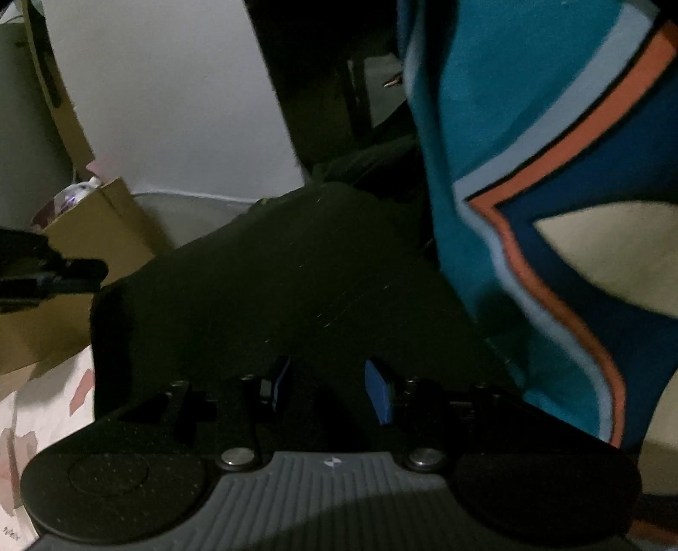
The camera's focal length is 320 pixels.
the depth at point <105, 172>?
About 31 cm.
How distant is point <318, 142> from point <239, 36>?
About 32 cm.
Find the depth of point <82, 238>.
About 32 cm.
